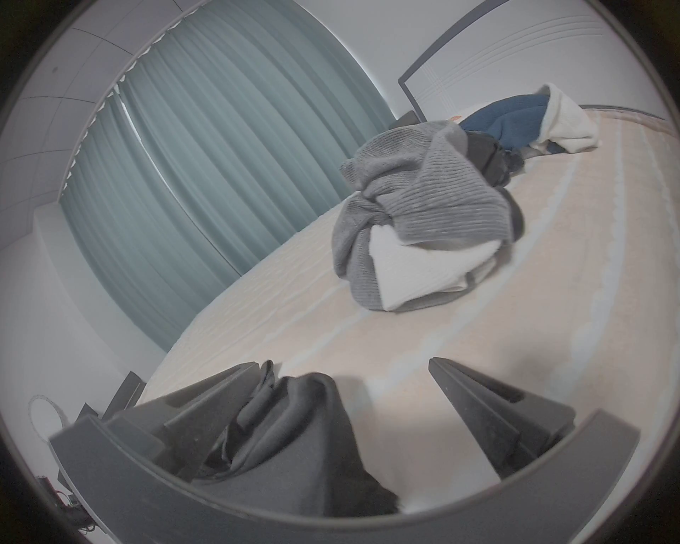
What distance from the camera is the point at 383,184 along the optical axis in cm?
16.0

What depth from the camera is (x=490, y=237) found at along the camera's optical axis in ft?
0.318

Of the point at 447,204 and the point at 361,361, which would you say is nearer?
the point at 447,204

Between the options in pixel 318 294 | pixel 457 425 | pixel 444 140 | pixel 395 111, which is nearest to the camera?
pixel 457 425

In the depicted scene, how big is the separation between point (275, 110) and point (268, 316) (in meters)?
1.393

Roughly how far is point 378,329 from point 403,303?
1.31 inches

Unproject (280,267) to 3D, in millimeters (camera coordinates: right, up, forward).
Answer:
(-180, 14, 544)

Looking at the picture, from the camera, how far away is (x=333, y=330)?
18.5cm

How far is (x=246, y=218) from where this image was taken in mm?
1247

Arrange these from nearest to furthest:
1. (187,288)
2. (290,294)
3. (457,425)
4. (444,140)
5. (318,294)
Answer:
(457,425) < (444,140) < (318,294) < (290,294) < (187,288)

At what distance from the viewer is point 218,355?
30.8 centimetres

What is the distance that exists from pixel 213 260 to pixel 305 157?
3.543 ft

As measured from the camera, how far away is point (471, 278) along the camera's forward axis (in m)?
0.121

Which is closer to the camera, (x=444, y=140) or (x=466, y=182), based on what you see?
(x=466, y=182)

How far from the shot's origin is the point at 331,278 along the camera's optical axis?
0.923 feet

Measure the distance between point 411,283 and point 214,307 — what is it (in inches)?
37.88

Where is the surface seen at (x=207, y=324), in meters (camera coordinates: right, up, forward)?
(-0.503, -0.200, 0.594)

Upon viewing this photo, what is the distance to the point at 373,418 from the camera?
9.5cm

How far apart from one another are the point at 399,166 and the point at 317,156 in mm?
1275

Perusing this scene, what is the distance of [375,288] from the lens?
0.525ft

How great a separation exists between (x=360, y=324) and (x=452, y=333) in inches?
3.29

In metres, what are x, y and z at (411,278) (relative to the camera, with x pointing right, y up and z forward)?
(0.054, -0.004, 0.133)

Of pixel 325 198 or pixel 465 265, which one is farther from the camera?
pixel 325 198
